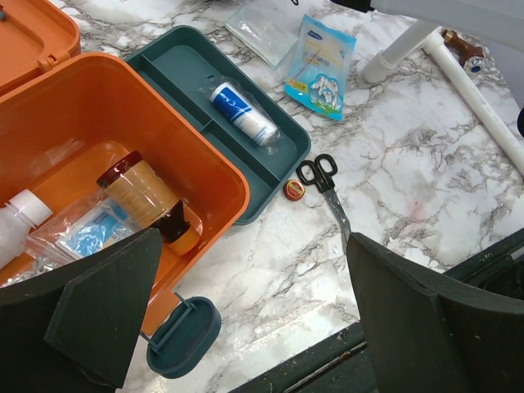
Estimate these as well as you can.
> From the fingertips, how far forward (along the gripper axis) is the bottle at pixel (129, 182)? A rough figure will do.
Roughly 0.10 m ahead of the tips.
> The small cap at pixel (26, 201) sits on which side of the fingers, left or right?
It's left for the small cap at pixel (26, 201).
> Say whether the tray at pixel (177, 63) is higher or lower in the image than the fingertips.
The tray at pixel (177, 63) is higher in the image.
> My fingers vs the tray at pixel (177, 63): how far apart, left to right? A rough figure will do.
Something like 0.10 m left.
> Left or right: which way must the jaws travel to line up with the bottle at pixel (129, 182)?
It's left for the bottle at pixel (129, 182).
